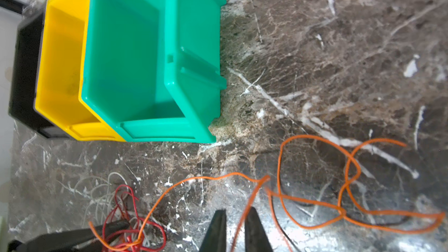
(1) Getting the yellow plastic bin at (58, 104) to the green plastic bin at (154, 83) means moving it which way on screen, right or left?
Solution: Right
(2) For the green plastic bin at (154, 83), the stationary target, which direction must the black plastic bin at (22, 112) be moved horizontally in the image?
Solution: Right
